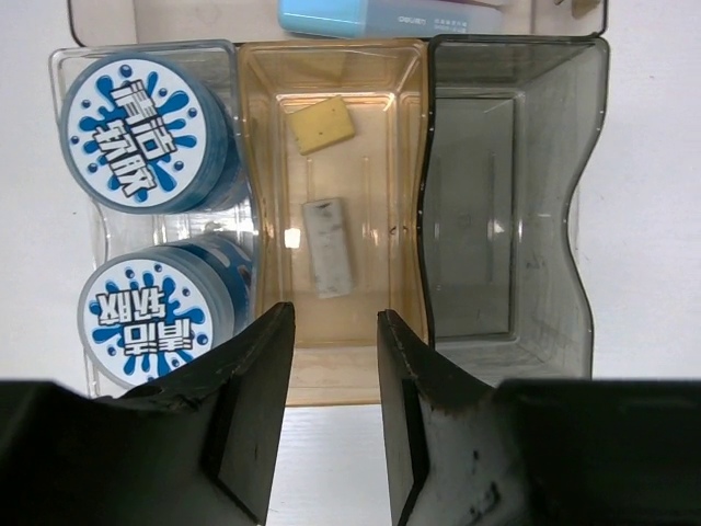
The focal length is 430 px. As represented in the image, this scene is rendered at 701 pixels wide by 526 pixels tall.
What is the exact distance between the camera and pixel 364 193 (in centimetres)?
25.1

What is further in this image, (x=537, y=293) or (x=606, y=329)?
(x=606, y=329)

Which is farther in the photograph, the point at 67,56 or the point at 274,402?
the point at 67,56

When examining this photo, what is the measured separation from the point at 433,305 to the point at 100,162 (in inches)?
7.39

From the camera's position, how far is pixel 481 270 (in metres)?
0.259

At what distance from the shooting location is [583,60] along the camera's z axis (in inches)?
7.63

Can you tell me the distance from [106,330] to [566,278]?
0.218 metres

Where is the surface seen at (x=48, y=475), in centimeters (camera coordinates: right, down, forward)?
(-2.6, 1.8, 3.7)

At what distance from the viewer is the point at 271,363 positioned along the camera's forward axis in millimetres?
113

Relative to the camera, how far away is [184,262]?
18.5cm

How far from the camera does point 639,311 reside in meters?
0.264

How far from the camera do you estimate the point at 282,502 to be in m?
0.277

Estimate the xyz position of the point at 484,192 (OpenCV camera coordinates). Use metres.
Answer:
(0.079, -0.044, 0.253)

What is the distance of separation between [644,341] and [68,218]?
1.174 ft

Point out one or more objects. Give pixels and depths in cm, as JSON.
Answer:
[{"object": "grey stub", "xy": [326, 248], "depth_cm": 24.1}, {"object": "pale-blue bar", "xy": [385, 15], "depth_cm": 22.1}, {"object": "yellowish stub", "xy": [320, 124], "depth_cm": 23.2}, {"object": "organiser", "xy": [418, 209], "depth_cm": 20.7}]

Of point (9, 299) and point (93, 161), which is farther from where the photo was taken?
point (9, 299)

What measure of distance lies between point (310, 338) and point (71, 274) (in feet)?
0.484

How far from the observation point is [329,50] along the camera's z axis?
7.20 inches
